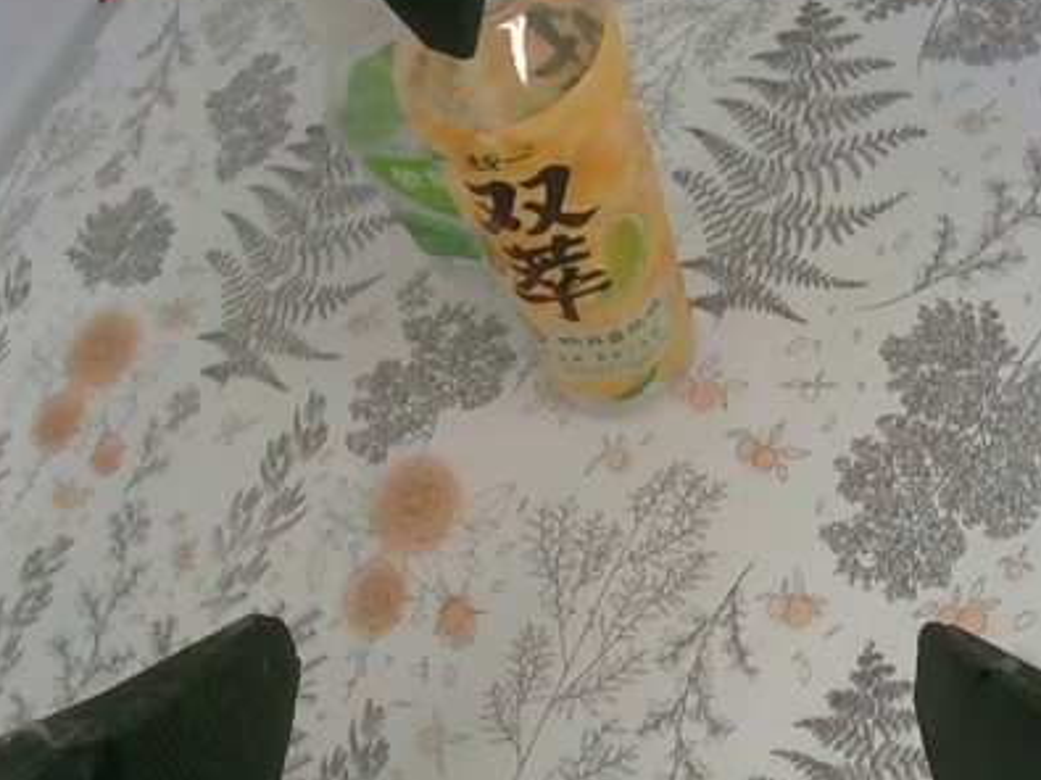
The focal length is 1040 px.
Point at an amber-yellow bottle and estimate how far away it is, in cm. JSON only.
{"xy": [533, 125], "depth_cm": 26.1}
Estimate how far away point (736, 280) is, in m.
0.424
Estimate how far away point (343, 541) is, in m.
0.438
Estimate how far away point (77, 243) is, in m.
0.528
